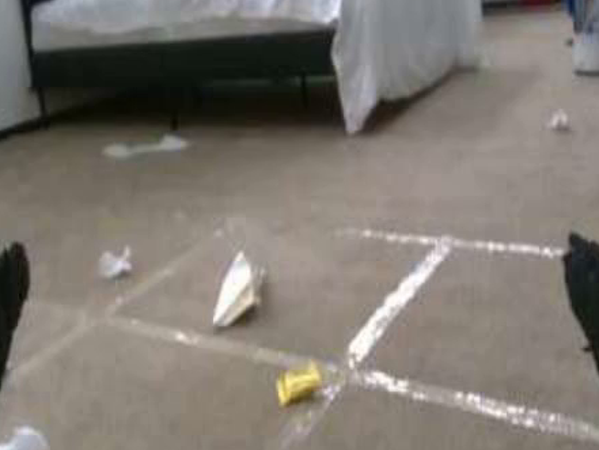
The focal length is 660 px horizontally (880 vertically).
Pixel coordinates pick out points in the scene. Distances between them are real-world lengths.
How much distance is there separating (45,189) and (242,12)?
1.060 m

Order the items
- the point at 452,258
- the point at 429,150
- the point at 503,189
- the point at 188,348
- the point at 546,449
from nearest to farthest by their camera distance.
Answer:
1. the point at 546,449
2. the point at 188,348
3. the point at 452,258
4. the point at 503,189
5. the point at 429,150

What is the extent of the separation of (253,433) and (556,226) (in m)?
1.000

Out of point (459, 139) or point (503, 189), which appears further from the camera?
point (459, 139)

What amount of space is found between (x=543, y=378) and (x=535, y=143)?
1.417 meters

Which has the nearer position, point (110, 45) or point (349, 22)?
point (349, 22)

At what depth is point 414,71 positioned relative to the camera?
3218 mm

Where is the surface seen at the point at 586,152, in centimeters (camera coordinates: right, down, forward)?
(93.7, -17.5, 225.7)

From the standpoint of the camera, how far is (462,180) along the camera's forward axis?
2121mm

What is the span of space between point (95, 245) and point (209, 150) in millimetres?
1008

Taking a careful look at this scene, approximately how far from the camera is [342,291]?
4.876ft

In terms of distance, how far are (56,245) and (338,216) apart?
851mm

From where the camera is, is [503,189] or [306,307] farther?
[503,189]

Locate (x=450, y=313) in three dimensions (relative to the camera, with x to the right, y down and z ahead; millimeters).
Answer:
(301, 134, 1354)

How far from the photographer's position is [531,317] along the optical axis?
51.79 inches

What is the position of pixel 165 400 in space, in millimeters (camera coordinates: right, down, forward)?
(-241, 235, 1157)

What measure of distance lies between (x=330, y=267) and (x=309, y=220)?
12.67 inches

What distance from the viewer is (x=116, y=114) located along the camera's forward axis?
388.8cm

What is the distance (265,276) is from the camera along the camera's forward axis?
5.241ft

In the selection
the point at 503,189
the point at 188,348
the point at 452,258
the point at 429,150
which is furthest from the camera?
the point at 429,150

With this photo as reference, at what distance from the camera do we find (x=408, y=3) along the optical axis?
315.5cm

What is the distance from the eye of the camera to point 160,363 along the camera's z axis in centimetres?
127.5

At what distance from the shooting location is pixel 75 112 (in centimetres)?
397.3
